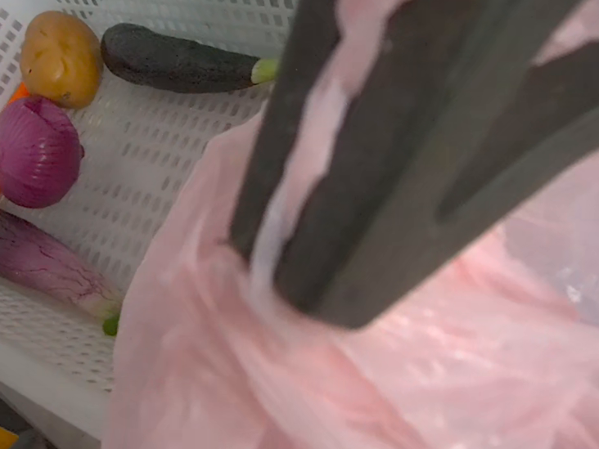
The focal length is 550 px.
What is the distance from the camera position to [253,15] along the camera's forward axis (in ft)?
1.17

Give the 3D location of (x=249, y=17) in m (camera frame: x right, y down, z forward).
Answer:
(-0.035, -0.131, 0.359)

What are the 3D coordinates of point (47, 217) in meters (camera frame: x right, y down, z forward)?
(-0.188, -0.006, 0.395)

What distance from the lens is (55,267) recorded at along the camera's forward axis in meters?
0.35

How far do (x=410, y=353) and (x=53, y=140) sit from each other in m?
0.35

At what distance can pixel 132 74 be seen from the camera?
391 mm

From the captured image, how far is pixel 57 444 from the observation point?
347 millimetres

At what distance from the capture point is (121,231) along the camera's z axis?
1.242ft

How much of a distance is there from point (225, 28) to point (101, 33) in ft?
0.42

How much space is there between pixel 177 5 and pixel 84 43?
8.3cm

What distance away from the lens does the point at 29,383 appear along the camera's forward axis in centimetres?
24.5

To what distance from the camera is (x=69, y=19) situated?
15.81 inches

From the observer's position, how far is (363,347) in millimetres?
65

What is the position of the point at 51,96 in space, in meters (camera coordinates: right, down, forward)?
(-0.184, -0.088, 0.385)

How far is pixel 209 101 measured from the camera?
395mm
